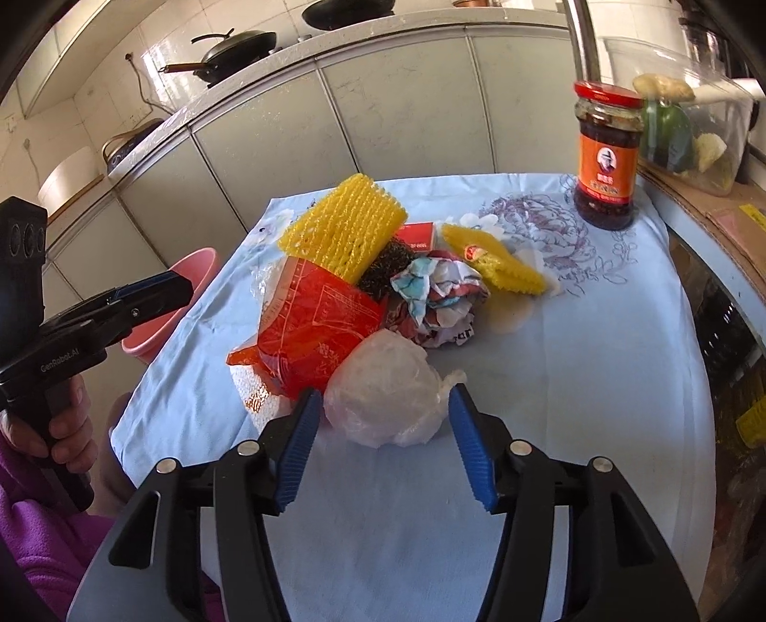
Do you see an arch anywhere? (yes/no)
No.

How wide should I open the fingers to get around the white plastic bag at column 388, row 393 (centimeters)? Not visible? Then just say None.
5.8 cm.

